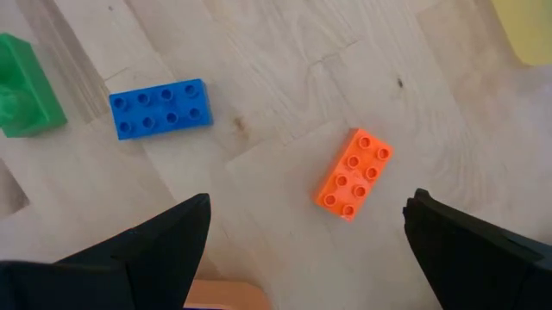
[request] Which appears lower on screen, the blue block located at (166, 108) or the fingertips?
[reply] The fingertips
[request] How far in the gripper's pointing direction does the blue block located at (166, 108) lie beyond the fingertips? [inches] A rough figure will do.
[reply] Roughly 4 inches
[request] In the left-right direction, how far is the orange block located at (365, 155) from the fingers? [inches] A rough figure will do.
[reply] 2 inches right
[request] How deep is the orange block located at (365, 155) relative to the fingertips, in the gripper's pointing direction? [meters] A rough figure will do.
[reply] Roughly 0.09 meters
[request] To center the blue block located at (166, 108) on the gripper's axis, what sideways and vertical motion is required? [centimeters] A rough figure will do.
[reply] 9 centimeters left; 2 centimeters up
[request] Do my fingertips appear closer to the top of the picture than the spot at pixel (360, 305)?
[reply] Yes
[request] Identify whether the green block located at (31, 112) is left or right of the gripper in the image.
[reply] Left
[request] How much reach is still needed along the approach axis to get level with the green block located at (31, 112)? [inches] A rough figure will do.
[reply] Roughly 3 inches
